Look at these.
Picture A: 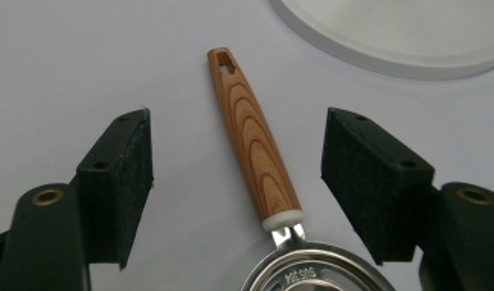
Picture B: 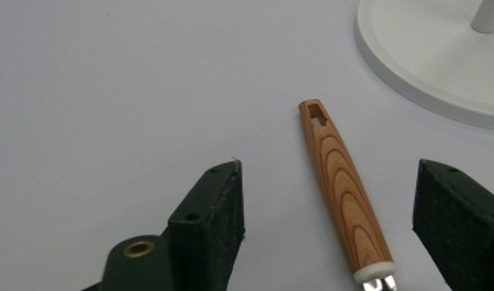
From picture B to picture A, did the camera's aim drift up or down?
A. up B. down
B.
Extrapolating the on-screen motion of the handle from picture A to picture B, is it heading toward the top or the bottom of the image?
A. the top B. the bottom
B.
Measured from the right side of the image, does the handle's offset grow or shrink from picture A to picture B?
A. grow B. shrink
B.
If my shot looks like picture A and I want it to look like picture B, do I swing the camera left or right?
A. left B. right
A.
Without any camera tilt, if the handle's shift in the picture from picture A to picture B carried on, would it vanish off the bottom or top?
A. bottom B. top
A.
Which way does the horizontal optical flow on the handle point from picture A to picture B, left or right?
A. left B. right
B.
